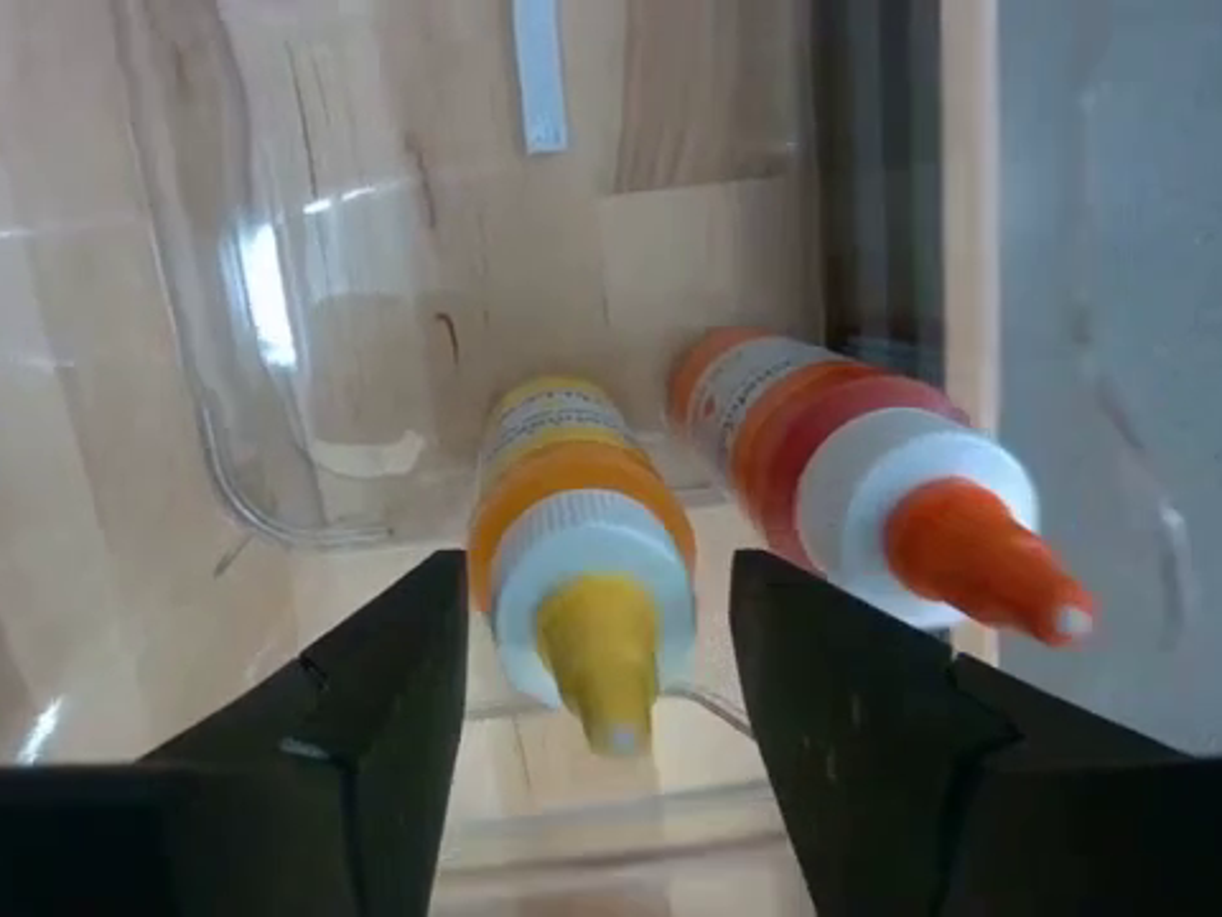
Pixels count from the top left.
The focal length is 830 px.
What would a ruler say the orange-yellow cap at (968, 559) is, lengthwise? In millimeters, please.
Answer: 24 mm
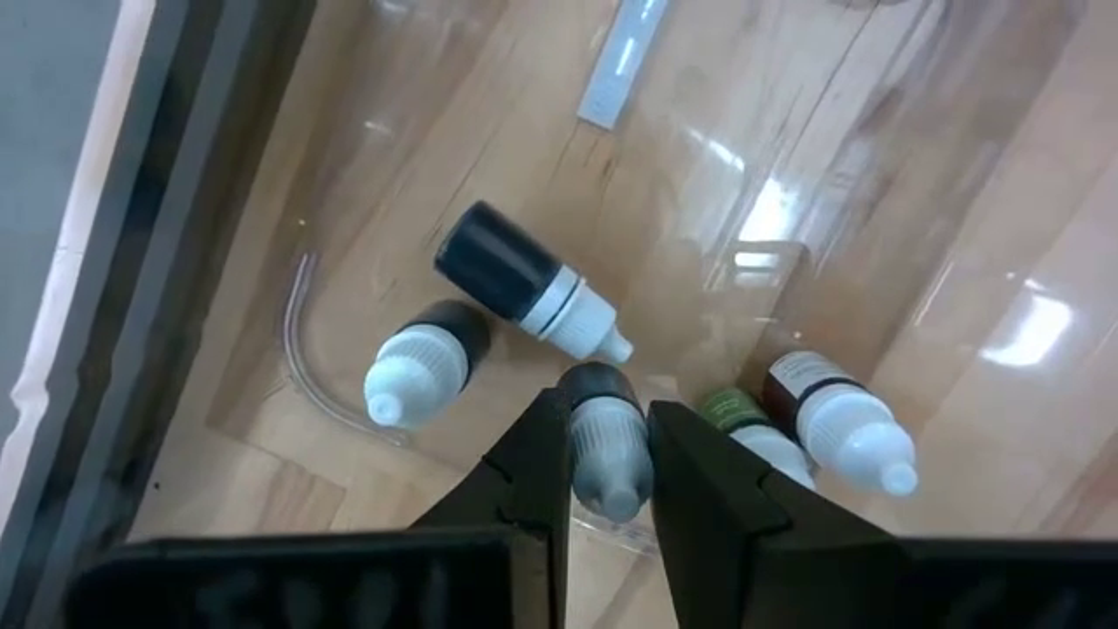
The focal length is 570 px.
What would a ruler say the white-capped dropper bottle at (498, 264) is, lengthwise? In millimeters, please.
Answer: 49 mm
